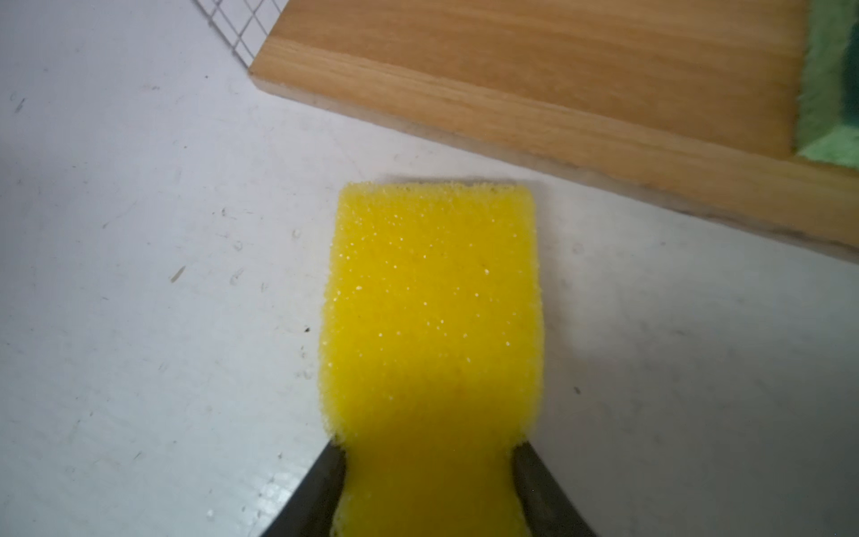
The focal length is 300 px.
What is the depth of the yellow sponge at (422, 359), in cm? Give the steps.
Real size ≈ 6.5 cm
Edges: (319, 359), (543, 359)
Apparent size = 543 - 319 = 224 px
Depth = focal length × real size / apparent size = 300 × 6.5 / 224 = 8.7 cm
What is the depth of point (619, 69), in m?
0.114
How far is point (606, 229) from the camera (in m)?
0.116
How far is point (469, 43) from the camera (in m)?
0.126
